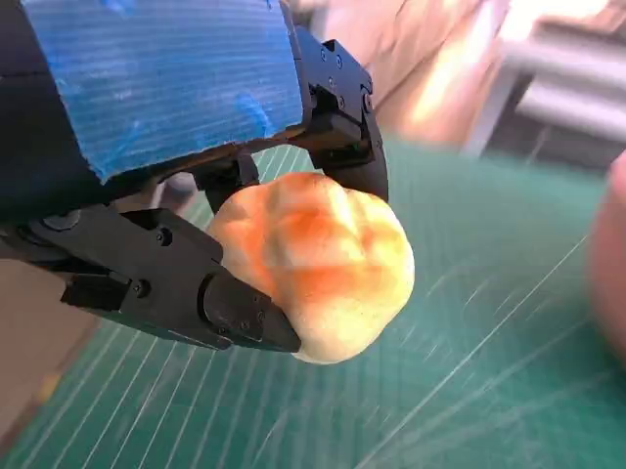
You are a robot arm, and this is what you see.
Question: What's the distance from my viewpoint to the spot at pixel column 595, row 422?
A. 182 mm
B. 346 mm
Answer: A

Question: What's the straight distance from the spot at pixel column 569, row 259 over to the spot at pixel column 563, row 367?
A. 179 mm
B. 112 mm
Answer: B

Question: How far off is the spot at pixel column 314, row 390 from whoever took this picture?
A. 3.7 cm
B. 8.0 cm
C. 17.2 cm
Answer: C

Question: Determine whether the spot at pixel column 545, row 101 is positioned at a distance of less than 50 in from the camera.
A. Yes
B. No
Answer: A

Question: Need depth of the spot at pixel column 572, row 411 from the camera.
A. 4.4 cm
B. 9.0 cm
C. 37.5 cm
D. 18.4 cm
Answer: D

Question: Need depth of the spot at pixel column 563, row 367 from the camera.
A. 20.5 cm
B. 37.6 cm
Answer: A

